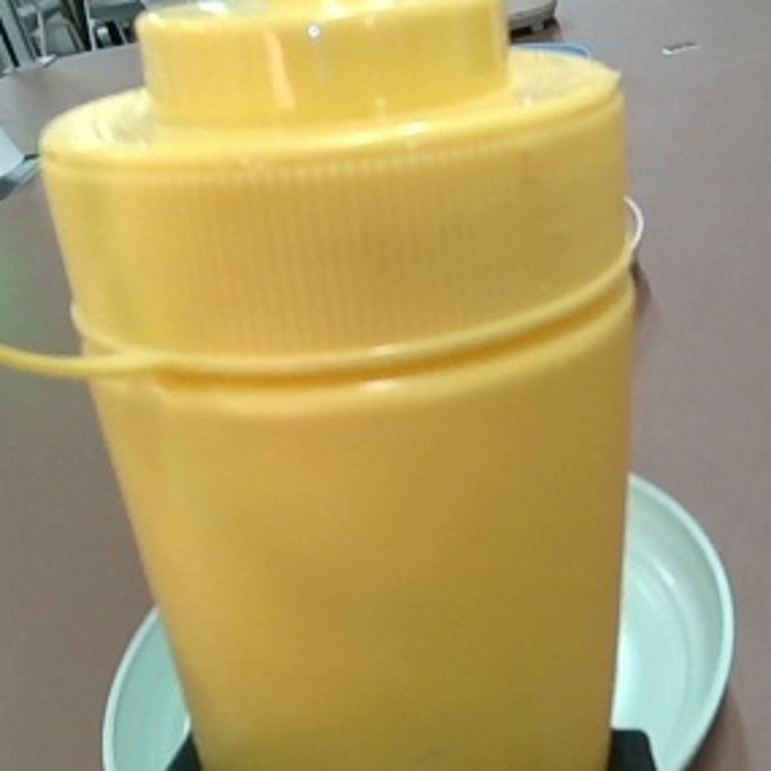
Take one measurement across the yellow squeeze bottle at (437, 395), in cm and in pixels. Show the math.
Real size: about 4.2 cm
Opposite edges: (100, 413), (627, 385)
Size in pixels = sqrt((627 - 100)^2 + (413 - 385)^2) = 528 px
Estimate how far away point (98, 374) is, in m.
0.079
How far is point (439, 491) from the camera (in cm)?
7.9
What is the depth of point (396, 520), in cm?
7.9
